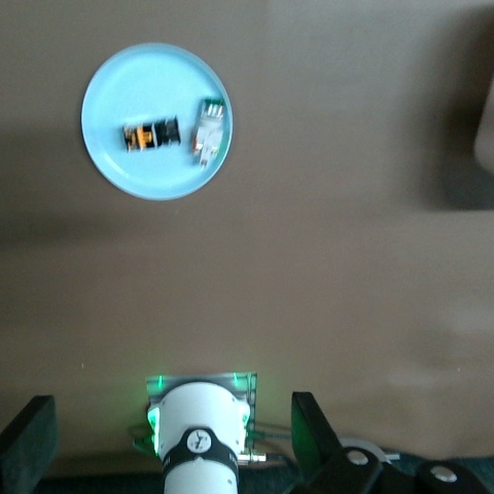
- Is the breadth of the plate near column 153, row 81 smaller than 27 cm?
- yes
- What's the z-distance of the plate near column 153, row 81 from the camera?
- around 48.2 cm
